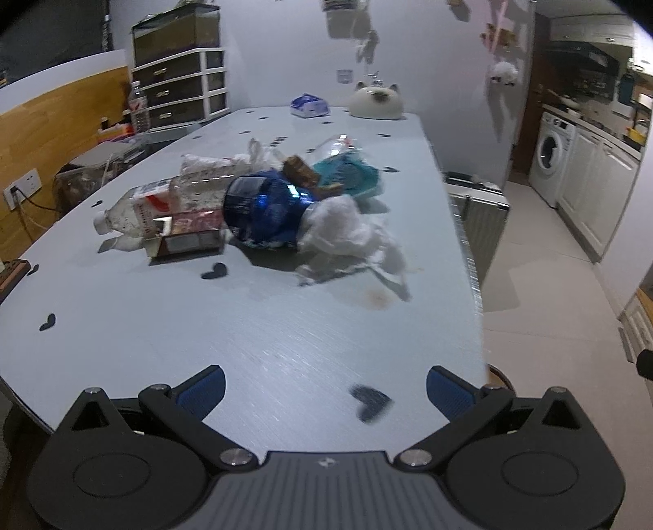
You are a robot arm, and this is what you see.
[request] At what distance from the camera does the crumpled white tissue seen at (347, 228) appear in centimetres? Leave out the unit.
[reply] 27.6
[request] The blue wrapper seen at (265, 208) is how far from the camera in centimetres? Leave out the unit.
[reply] 28.4
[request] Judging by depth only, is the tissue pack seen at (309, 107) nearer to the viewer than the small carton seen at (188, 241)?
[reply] no
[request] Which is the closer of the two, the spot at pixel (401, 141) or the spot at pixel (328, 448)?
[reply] spot at pixel (328, 448)
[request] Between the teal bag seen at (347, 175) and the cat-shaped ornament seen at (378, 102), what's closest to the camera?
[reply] teal bag
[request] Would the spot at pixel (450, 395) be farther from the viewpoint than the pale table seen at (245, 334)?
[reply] no
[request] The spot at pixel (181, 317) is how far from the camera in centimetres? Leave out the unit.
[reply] 24.4
